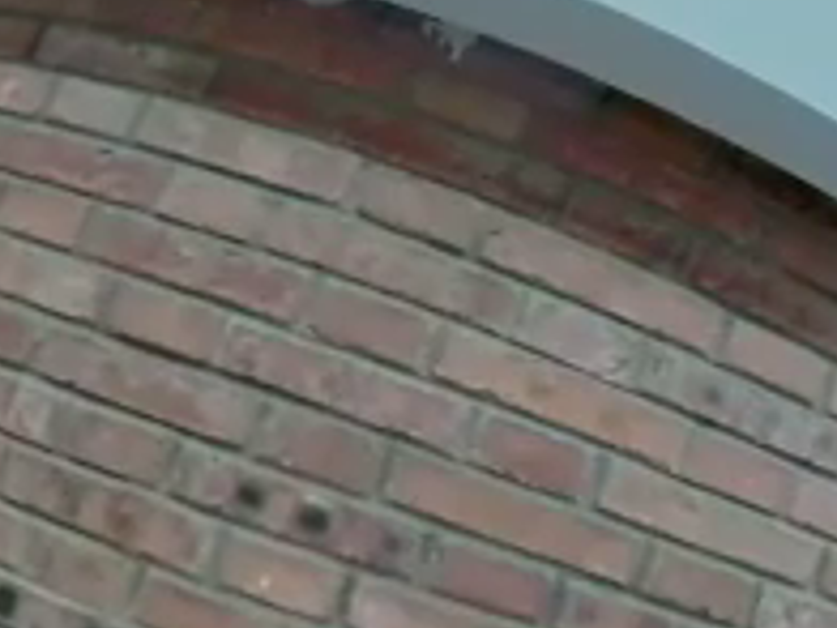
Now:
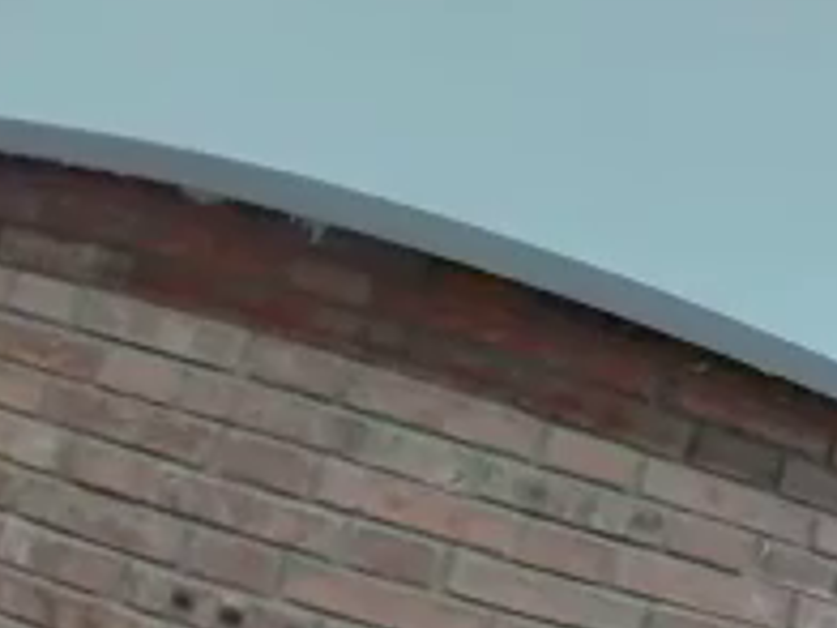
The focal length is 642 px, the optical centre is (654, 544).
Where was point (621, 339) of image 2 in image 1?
[818, 225]
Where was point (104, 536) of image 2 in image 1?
[149, 406]
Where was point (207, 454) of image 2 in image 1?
[294, 308]
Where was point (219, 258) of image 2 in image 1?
[328, 68]
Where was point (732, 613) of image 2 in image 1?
out of view
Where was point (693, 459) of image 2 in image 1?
out of view
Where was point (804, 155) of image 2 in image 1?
out of view
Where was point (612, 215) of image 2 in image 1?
out of view
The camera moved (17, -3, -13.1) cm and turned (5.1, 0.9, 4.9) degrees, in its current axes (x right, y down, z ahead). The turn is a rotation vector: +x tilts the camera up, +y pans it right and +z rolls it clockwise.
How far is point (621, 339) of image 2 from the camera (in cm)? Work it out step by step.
Match in image 1: (818, 225)
Lens distortion: too large to triangulate
Depth ≈ 76.3 cm
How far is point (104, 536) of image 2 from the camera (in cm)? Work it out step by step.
Match in image 1: (149, 406)
Lens distortion: too large to triangulate
Depth ≈ 59.9 cm
